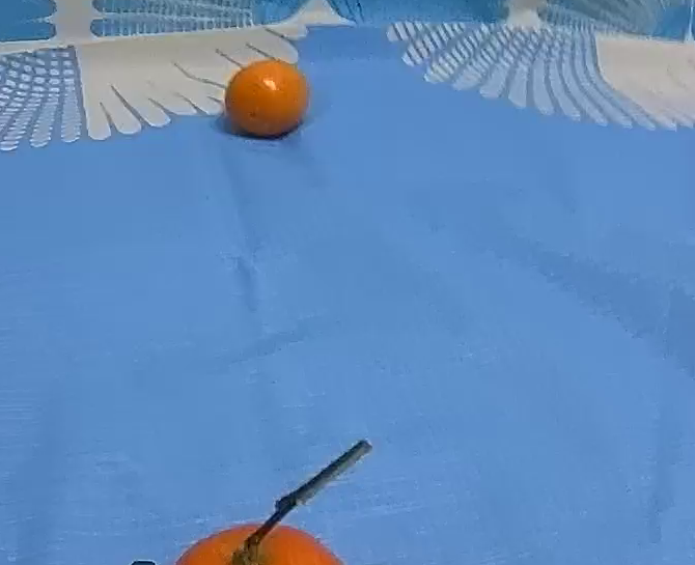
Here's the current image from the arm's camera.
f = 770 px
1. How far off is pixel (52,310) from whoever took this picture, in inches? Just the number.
9.2
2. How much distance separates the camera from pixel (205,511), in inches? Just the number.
6.9
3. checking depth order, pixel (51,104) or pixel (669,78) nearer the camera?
pixel (51,104)
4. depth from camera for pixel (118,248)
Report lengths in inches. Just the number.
10.5
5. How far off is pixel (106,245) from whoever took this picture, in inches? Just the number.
10.5
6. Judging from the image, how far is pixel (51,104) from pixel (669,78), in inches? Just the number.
14.6
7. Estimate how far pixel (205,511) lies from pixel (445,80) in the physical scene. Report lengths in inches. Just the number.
12.0
